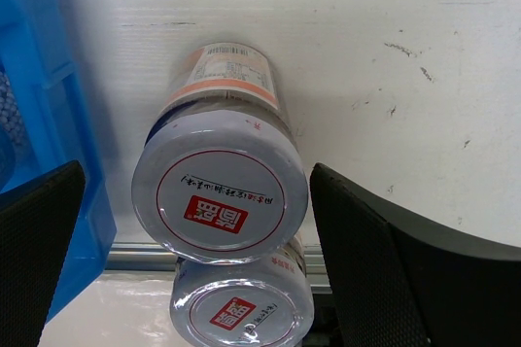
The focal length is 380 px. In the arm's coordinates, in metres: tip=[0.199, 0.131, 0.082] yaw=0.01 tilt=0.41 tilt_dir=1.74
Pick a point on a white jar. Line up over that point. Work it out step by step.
White jar: at (220, 182)
Going straight down, the gripper lands at: (196, 171)
Gap right in the image ≈ 0.011 m
Gap up in the image ≈ 0.010 m, after correcting for the viewing angle (in raw pixels, the point is below the landing spot)
Image right, in the arm's axes = (cos(yaw), sin(yaw)) = (cos(0.01), sin(0.01)) = (1.000, 0.010)
Image up, in the arm's axes = (-sin(yaw), cos(yaw)) = (-0.010, 1.000)
Move = gap right · image right + gap up · image up = 0.011 · (1.000, 0.010) + 0.010 · (-0.010, 1.000) = (0.011, 0.010) m
New position = tip + move = (0.199, 0.131) + (0.011, 0.010) = (0.210, 0.141) m
Length of the move = √(0.011² + 0.010²) = 0.015 m
Lined up to begin with (within 0.02 m)? 0.015 < 0.02, so yes
